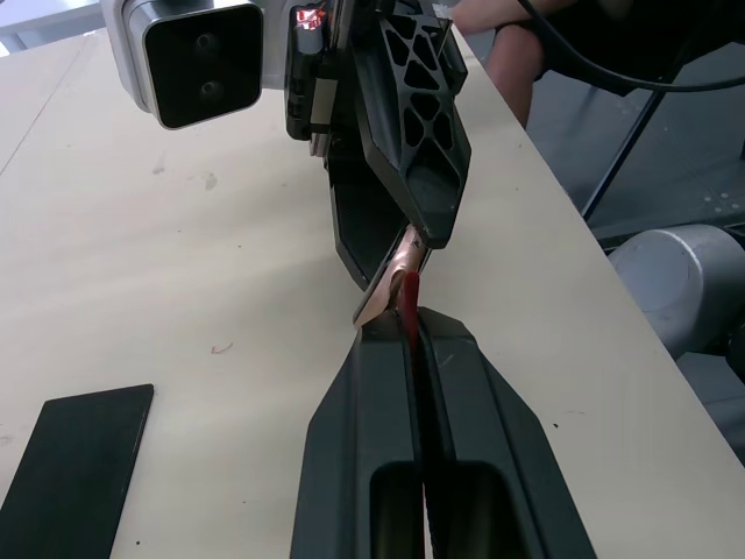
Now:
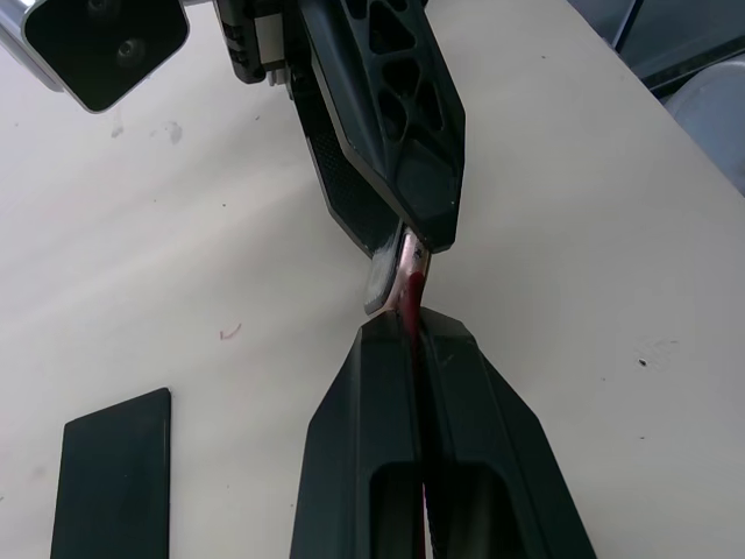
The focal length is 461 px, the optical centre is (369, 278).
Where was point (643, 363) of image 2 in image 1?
[556, 426]
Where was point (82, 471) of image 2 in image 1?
[50, 445]
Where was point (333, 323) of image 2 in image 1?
[314, 356]
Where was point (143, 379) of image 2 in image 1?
[131, 375]
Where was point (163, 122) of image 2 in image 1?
[202, 172]
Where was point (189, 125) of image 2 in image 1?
[224, 178]
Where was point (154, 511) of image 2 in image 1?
[114, 489]
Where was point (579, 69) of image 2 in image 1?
[543, 206]
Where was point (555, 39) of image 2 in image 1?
[530, 181]
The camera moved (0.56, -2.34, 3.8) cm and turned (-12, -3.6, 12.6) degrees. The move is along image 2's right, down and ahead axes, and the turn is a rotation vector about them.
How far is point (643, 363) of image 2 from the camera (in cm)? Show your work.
Match in image 1: (556, 426)
Lens distortion: small
With the camera's turn undone = (556, 426) rotated by (12, 3.6, -12.6) degrees = (601, 282)
Shift in y = 282 - 363 = -81 px
Pixels from centre = 282 - 278 = 4 px
Depth = (focal length · move down - pixels from centre · move ahead) / shift = (461 · (-2.34) - 4 · 3.8) / (-81) = (-1078.74 - 15.2) / (-81) = -1093.94 / (-81) = 13.5 cm
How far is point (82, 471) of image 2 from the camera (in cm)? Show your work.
Match in image 1: (50, 445)
Lens distortion: small
With the camera's turn undone = (50, 445) rotated by (12, 3.6, -12.6) degrees = (138, 394)
Shift in y = 394 - 471 = -77 px
Pixels from centre = 394 - 278 = 116 px
Depth = (focal length · move down - pixels from centre · move ahead) / shift = (461 · (-2.34) - 116 · 3.8) / (-77) = (-1078.74 - 440.8) / (-77) = -1519.54 / (-77) = 19.7 cm
